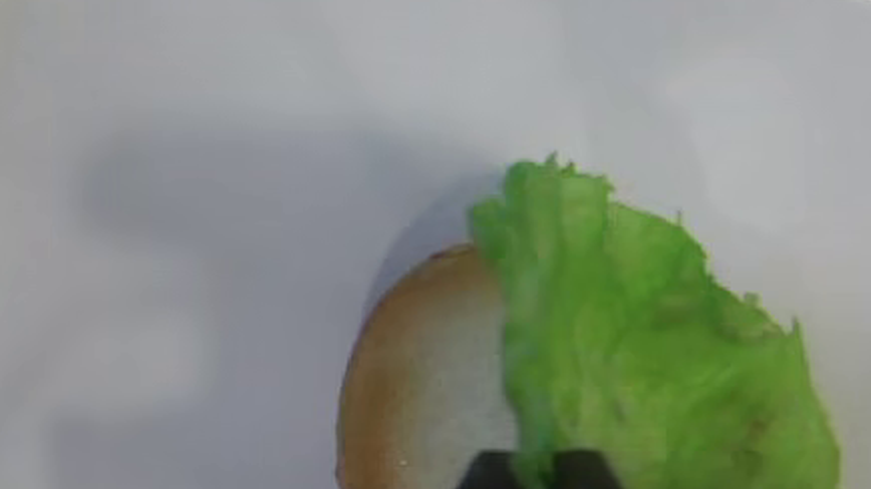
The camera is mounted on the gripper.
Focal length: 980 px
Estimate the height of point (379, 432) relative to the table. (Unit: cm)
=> 1.9 cm.
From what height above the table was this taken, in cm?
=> 20.5 cm.
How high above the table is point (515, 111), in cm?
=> 0.0 cm.
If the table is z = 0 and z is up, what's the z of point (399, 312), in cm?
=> 1.8 cm.
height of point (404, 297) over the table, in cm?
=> 1.7 cm.
